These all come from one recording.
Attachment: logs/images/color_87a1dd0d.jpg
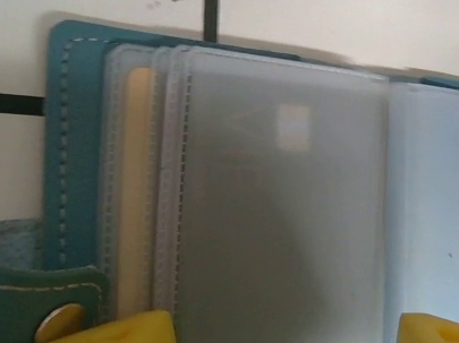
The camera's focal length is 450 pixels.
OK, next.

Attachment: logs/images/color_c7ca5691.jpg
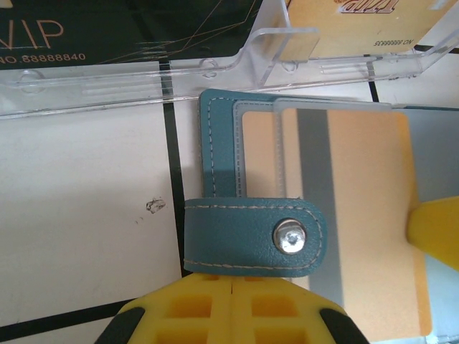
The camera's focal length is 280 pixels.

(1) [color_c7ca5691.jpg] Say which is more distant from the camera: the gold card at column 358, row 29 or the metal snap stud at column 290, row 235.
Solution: Depth comparison of the gold card at column 358, row 29 and the metal snap stud at column 290, row 235: the farther is the gold card.
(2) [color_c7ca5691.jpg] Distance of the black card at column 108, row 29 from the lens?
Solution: The black card at column 108, row 29 has a depth from the camera of 84 millimetres.
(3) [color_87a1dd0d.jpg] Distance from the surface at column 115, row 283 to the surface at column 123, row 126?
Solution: The surface at column 115, row 283 lies at a distance from the surface at column 123, row 126 of about 32 millimetres.
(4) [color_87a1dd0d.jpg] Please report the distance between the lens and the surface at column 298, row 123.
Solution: The distance between the lens and the surface at column 298, row 123 is 105 millimetres.
